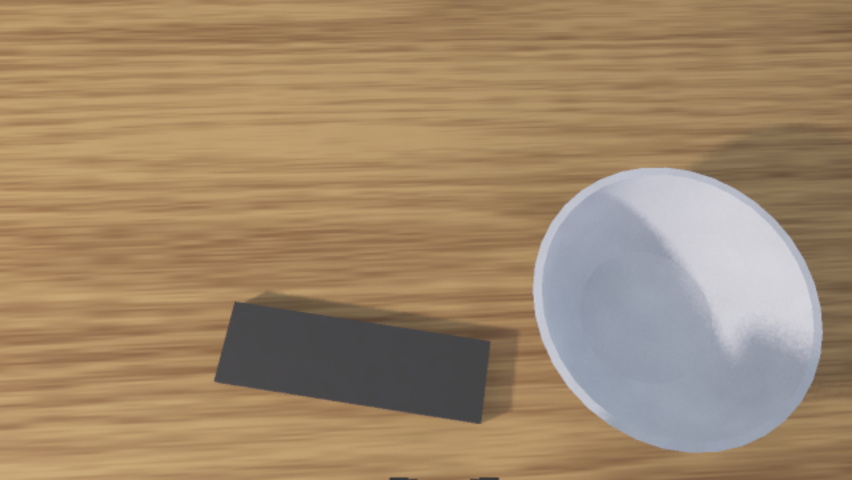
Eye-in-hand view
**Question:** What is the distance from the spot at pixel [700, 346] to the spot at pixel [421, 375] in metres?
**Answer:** 0.109

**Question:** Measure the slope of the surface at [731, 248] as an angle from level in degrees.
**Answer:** 54

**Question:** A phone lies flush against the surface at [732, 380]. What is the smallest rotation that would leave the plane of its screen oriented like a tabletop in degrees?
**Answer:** 47

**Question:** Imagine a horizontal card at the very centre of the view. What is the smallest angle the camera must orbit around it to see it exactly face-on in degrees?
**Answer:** 19

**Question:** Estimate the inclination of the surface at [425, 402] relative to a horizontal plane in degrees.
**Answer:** 0

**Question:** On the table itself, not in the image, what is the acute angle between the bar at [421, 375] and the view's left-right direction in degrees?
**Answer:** 9

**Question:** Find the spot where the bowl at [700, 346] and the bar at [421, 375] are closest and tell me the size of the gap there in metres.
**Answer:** 0.022

